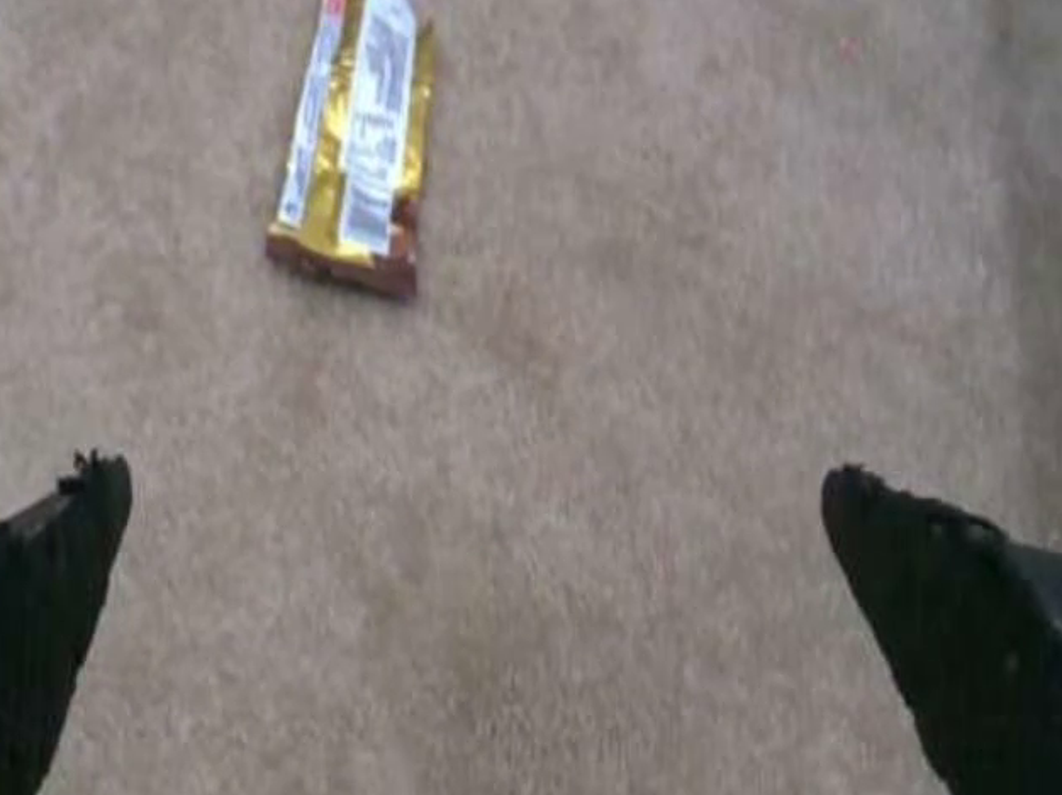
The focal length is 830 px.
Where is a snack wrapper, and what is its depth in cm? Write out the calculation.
Position in the image: (355, 133)
Opposite edges: (295, 116), (426, 145)
Span in the image = √((426 − 295)² + (145 − 116)²) = 134 px
True span ≈ 7.1 cm
Depth = focal length × true span / span in the image = 830 × 7.1 / 134 = 44.0 cm
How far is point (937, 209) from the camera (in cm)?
50.4
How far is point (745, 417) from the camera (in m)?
0.411
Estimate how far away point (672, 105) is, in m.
0.511
